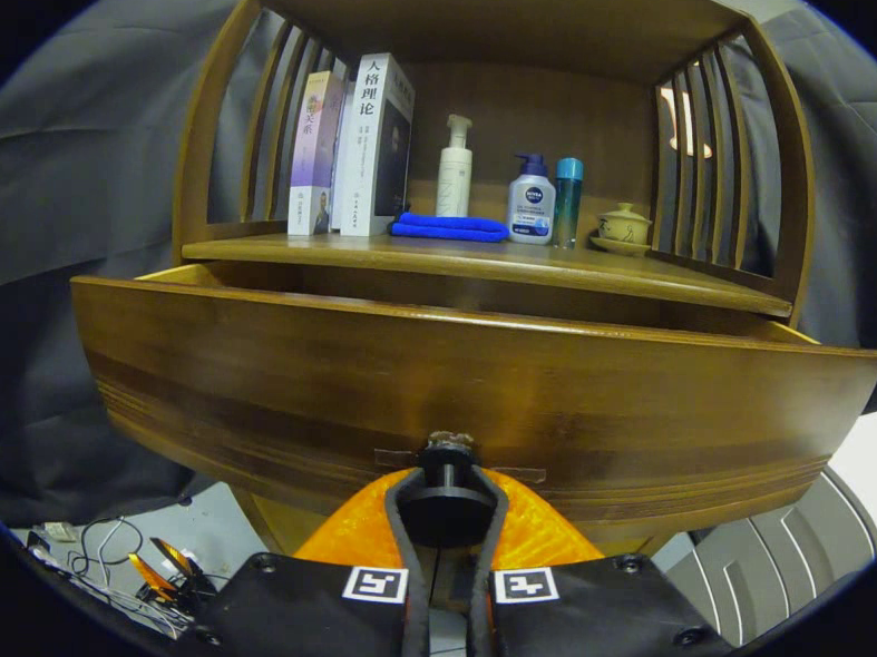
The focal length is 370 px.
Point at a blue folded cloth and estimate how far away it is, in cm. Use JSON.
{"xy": [449, 228], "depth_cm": 41.4}
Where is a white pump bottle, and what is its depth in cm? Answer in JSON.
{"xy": [455, 168], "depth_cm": 43.9}
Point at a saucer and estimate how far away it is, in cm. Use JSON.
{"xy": [617, 246], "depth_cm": 46.2}
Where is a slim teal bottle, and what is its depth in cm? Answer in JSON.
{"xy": [567, 202], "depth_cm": 44.8}
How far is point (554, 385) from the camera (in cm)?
13.8
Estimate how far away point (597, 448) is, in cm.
14.5
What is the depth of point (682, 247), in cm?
43.3
